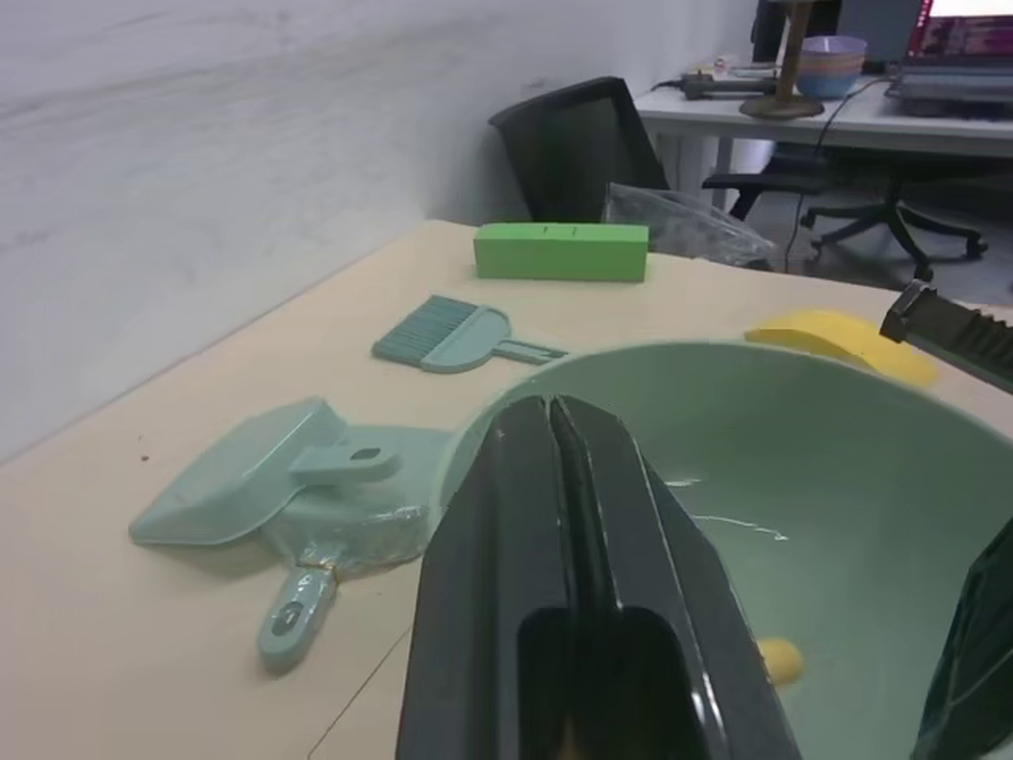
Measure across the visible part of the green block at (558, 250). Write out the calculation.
True span: about 18.7 cm
Opposite edges: (475, 249), (646, 253)
Apparent span = sqrt((646 - 475)^2 + (253 - 249)^2) = 171 px
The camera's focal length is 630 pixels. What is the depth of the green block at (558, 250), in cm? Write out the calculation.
Distance = focal length * true span / apparent span = 630 * 18.7 / 171 = 68.9 cm
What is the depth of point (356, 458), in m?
0.391
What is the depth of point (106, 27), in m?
0.468
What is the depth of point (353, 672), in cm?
32.3
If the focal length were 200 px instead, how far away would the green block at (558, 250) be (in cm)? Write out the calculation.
Distance = focal length * true span / apparent span = 200 * 18.7 / 171 = 21.9 cm
